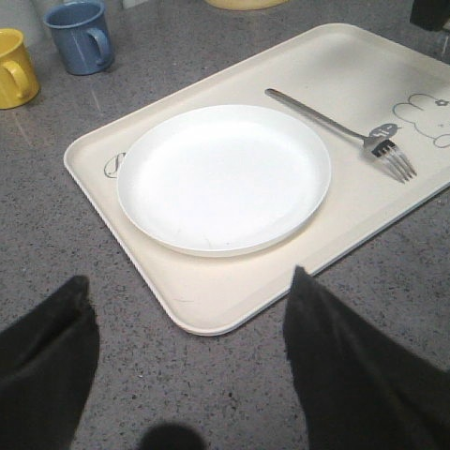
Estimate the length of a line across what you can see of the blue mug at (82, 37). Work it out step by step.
Physical size ~ 6.8 cm
Opposite edges: (54, 42), (108, 33)
Size in the image = sqrt((108 - 54)**2 + (42 - 33)**2) = 55 px
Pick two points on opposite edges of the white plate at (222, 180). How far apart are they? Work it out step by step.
Physical size ~ 18.0 cm
Opposite edges: (117, 180), (329, 180)
Size in the image = 329 - 117 = 212 px
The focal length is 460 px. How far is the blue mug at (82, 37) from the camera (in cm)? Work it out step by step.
Depth = focal length * physical size / size in the image = 460 * 6.8 / 55 = 56.9 cm
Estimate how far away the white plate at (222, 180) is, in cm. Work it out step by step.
Depth = focal length * physical size / size in the image = 460 * 18.0 / 212 = 39.1 cm
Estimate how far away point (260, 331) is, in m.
0.31
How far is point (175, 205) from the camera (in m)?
0.40
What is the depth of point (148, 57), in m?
0.59
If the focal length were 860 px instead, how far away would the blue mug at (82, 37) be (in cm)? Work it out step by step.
Depth = focal length * physical size / size in the image = 860 * 6.8 / 55 = 106.3 cm
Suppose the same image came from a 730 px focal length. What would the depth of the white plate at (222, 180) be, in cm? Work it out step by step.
Depth = focal length * physical size / size in the image = 730 * 18.0 / 212 = 62.0 cm
